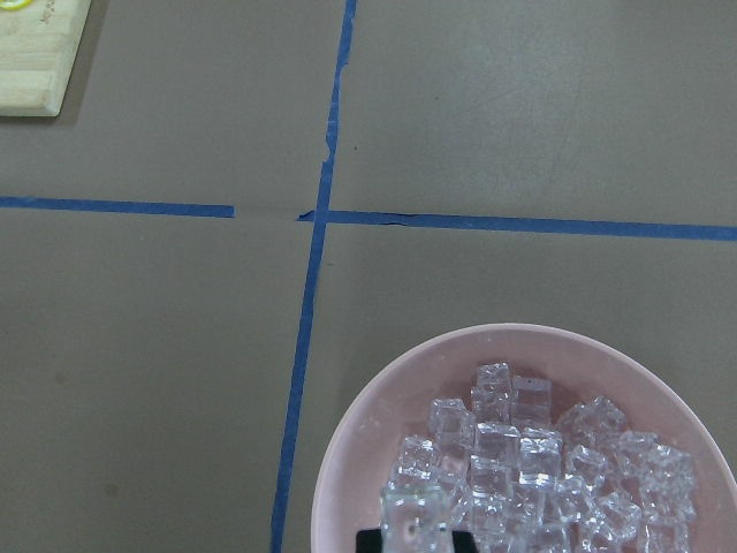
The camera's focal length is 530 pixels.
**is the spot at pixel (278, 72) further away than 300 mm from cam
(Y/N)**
Y

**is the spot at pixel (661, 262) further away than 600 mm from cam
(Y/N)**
N

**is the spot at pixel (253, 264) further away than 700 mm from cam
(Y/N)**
N

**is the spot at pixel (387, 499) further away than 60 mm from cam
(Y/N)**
Y

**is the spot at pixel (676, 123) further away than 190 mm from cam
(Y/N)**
Y

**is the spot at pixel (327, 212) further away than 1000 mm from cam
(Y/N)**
N

